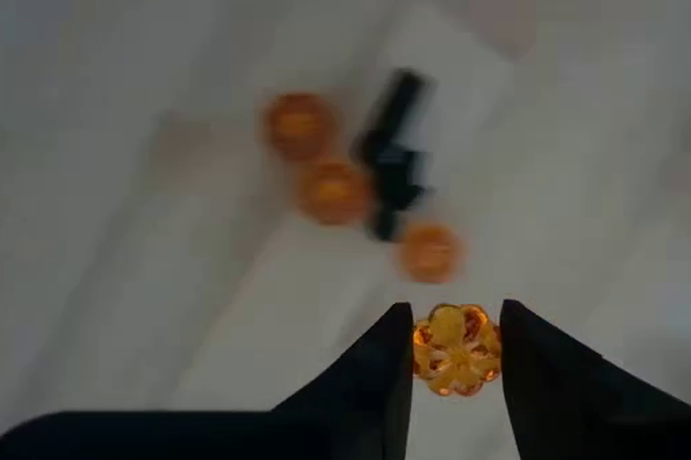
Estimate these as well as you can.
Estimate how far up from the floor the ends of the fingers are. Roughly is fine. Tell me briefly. The tips are 6 cm up.
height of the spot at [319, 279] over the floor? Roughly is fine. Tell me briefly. It's 0 cm up.
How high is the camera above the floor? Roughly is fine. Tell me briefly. It's 16 cm up.
